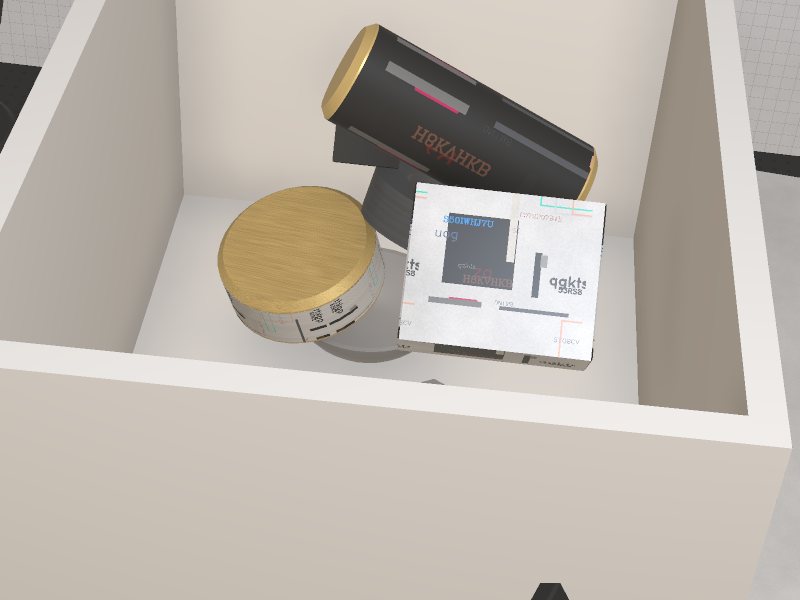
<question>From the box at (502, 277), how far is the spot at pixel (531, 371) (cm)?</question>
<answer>13.0 centimetres.</answer>
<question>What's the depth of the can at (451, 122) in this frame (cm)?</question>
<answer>77.6 centimetres.</answer>
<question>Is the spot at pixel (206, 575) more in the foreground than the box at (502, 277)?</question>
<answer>Yep.</answer>
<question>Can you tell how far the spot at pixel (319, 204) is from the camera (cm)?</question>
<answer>85.4 centimetres.</answer>
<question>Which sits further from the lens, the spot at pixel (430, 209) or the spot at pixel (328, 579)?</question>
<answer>The spot at pixel (430, 209).</answer>
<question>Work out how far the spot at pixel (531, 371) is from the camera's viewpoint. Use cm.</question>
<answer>87.5 centimetres.</answer>
